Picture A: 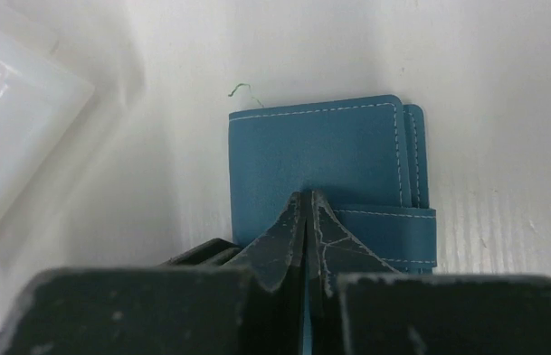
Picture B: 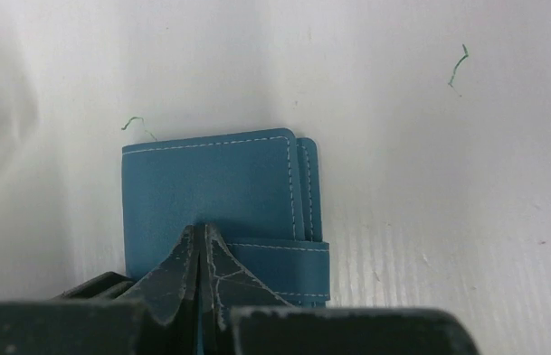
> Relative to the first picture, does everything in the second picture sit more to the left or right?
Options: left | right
left
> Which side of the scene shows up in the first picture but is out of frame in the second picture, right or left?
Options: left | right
left
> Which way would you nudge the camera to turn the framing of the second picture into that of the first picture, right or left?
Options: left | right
left
